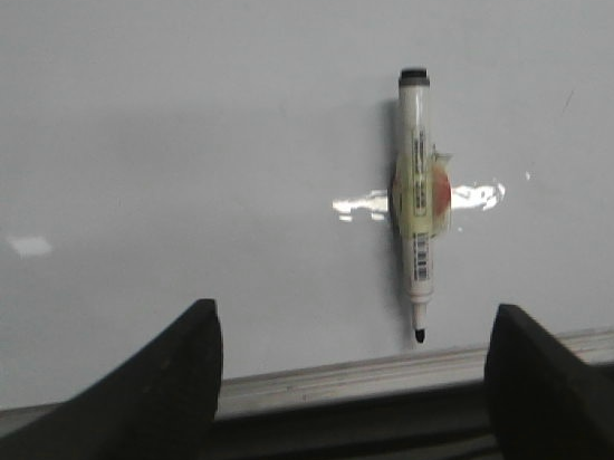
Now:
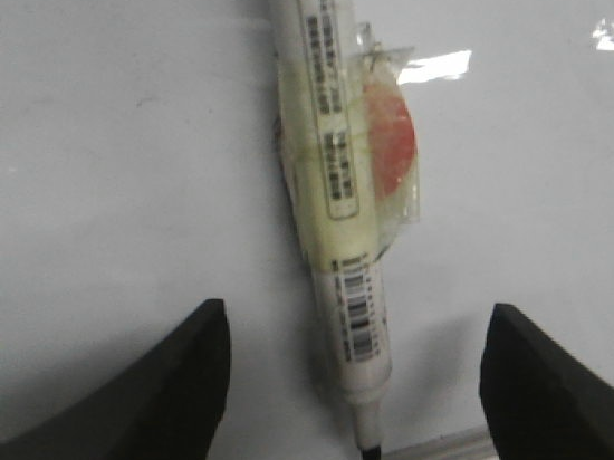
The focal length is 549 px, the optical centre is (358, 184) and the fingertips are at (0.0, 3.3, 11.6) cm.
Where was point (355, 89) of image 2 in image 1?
[429, 167]
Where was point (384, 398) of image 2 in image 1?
[429, 303]
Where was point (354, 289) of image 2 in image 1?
[421, 247]
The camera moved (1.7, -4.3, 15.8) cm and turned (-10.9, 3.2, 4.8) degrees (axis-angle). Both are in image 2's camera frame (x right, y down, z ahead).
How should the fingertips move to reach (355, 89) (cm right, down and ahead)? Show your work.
Match in image 1: (429, 167)
Lens distortion: small, but the point shifts too little to triangulate reliably
Depth ≈ 9.8 cm
Right of the camera = (x − centre x) × depth ÷ focal length = (355 − 358) × 9.8 ÷ 549 = -0.1 cm
Down from the camera = (y − centre y) × depth ÷ focal length = (89 − 184) × 9.8 ÷ 549 = -1.7 cm
From the fingertips = (right, down, depth) − fingertips = (-0.1, -1.7, 9.8) − (0.0, 3.3, 11.6) = (-0.1, -5.0, -1.8) cm
Is that point where the fingertips would close? no
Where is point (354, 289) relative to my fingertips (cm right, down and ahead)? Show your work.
Match in image 1: (421, 247)
Lens distortion: small
With the camera's turn undone = (421, 247) rotated by (10.9, -3.2, -4.8) degrees = (391, 138)
Disparity in y = 138 − 289 = -151 px
Pixels from centre = 138 − 184 = -46 px
Depth = (focal length × move down − pixels from centre × move ahead) ÷ disparity = (549 × (-4.3) − (-46) × 15.8) ÷ (-151) = (-2360.7 − (-726.8)) ÷ (-151) = -1633.9 ÷ (-151) = 10.8 cm
Right of the camera = (x − centre x) × depth ÷ focal length = (354 − 358) × 10.8 ÷ 549 = -0.1 cm
Down from the camera = (y − centre y) × depth ÷ focal length = (289 − 184) × 10.8 ÷ 549 = 2.1 cm
From the fingertips = (right, down, depth) − fingertips = (-0.1, 2.1, 10.8) − (0.0, 3.3, 11.6) = (-0.1, -1.2, -0.8) cm
Is that point where the fingertips would close? maybe
